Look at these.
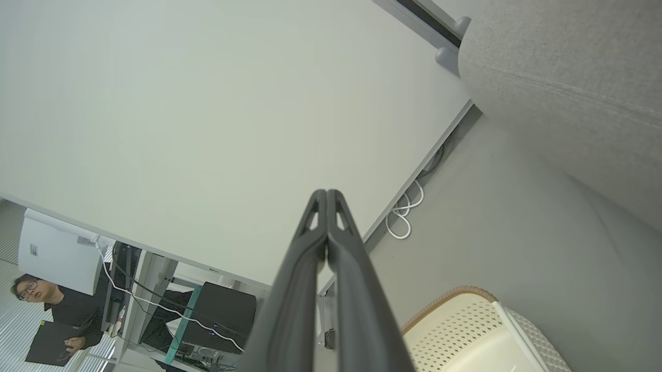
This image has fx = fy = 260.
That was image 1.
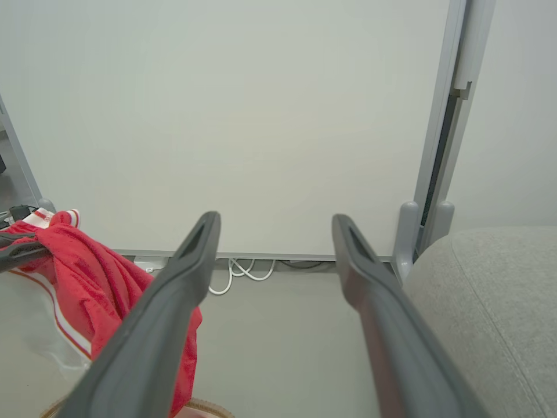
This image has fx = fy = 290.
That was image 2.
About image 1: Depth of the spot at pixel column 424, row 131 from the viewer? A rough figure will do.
Close to 739 mm.
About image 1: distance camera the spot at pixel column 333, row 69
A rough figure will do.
Approximately 637 mm.
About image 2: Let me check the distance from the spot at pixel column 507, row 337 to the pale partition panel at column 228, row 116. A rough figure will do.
Around 572 mm.
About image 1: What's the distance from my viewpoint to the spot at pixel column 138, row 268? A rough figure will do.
1029 mm.
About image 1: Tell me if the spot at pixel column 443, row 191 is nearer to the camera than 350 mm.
no
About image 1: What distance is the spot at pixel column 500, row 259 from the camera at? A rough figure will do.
I'd estimate 533 mm.
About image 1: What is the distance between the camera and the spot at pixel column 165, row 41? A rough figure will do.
Somewhere near 570 mm.
